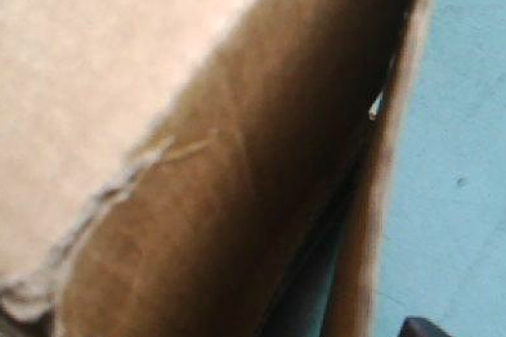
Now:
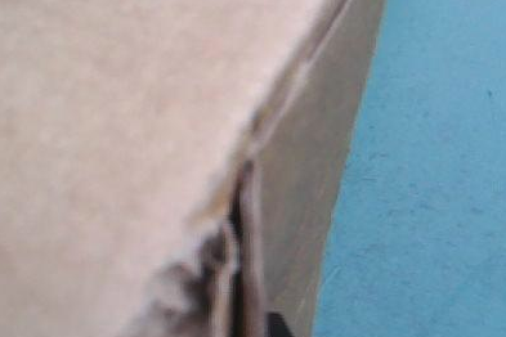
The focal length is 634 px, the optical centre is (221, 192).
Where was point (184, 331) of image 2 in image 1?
moved
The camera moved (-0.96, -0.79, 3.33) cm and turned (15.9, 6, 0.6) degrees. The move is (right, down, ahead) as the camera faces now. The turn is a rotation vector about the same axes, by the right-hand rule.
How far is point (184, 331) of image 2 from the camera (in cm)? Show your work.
Match in image 1: it moved, so can't triangulate
Depth by eye: about 8.4 cm
